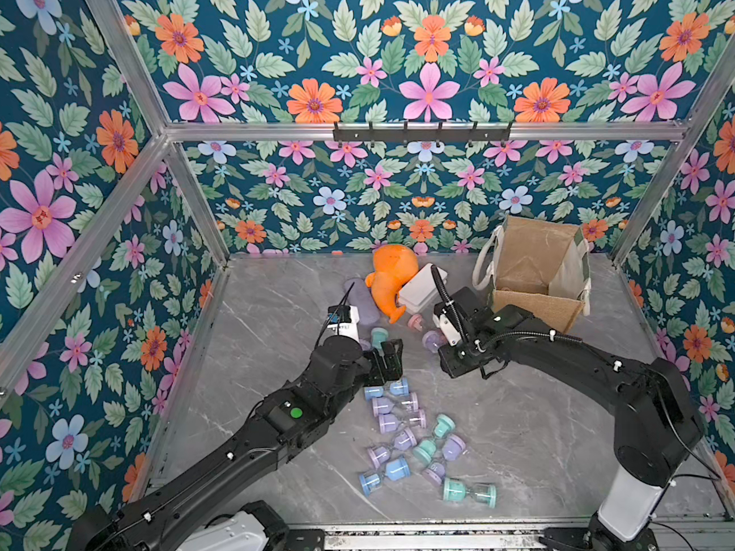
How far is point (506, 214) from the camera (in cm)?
114.8
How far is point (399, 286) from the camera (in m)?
1.08
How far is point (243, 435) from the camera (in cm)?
51.7
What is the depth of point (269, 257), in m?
1.26
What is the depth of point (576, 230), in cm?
97.1
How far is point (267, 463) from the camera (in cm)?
51.2
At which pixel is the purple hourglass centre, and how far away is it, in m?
(379, 455), 0.832 m
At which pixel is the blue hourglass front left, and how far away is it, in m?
(362, 477), 0.809 m
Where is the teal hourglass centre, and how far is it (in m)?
(445, 424), 0.883 m
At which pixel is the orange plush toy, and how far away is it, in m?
(394, 265), 1.103 m
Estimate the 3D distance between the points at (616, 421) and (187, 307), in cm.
102.1
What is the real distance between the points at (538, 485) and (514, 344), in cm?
39.7
